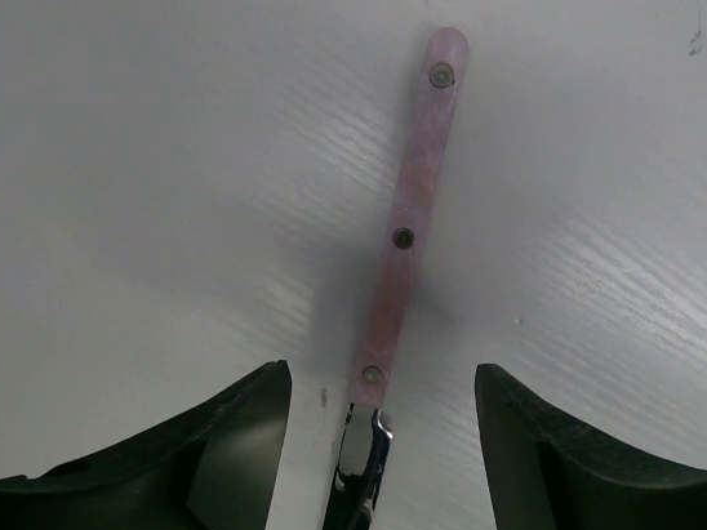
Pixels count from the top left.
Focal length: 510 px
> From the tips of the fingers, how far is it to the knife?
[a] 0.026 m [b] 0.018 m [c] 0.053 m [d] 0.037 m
d
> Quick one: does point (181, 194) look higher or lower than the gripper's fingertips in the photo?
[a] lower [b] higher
b
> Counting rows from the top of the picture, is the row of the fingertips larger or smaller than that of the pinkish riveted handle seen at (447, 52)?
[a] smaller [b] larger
b
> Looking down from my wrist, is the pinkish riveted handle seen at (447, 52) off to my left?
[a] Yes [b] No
b
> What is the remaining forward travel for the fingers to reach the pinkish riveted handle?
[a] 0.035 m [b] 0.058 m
b
